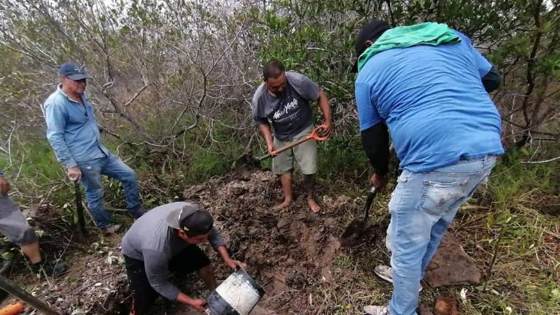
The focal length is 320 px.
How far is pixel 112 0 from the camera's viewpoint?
464 centimetres

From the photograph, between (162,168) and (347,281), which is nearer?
(347,281)

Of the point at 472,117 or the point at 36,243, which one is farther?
the point at 36,243

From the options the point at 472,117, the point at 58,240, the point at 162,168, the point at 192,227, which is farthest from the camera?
the point at 162,168

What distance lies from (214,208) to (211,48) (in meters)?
2.55

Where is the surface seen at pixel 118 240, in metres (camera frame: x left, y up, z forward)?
(1.74, -0.90, 3.46)

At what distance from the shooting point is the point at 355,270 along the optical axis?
265 cm

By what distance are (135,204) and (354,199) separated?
2.48m

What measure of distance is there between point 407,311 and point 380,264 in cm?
66

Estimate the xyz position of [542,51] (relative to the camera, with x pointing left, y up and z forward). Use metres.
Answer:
(-2.20, 0.89, 2.70)

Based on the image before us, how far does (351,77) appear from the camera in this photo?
3.30 m

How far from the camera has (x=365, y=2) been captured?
295 centimetres

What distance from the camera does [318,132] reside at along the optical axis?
329 centimetres

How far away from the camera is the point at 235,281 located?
2148 millimetres

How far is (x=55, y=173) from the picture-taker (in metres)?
4.39

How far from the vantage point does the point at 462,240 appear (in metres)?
2.75

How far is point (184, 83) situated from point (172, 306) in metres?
3.32

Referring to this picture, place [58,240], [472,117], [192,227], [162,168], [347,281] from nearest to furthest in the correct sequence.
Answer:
[472,117]
[192,227]
[347,281]
[58,240]
[162,168]

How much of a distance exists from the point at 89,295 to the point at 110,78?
10.3 feet

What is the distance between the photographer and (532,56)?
8.79ft

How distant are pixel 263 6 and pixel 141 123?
8.82ft

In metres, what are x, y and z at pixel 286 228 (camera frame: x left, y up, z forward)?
(-0.06, -0.72, 3.27)

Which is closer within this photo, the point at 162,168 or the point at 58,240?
the point at 58,240
